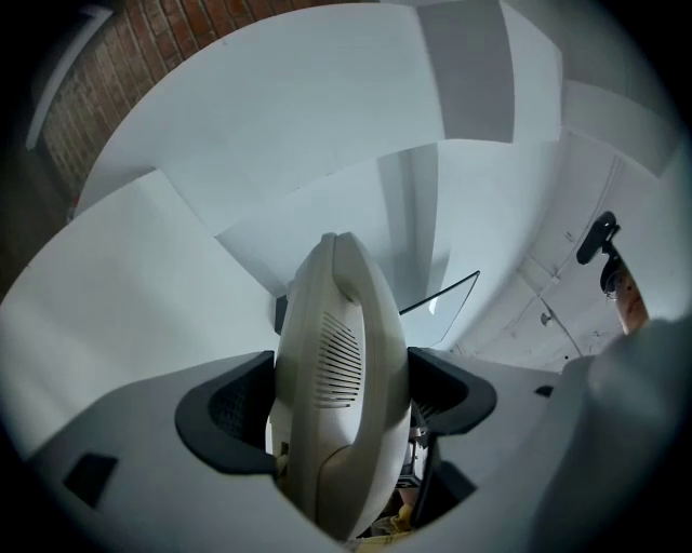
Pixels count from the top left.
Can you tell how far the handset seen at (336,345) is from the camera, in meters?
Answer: 0.09 meters
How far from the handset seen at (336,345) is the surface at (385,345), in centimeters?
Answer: 3 centimeters
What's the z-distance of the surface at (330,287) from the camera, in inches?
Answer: 4 inches
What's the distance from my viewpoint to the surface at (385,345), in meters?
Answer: 0.07 meters
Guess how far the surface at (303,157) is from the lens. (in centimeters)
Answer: 30 centimeters
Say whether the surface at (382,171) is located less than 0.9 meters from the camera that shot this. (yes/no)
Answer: yes
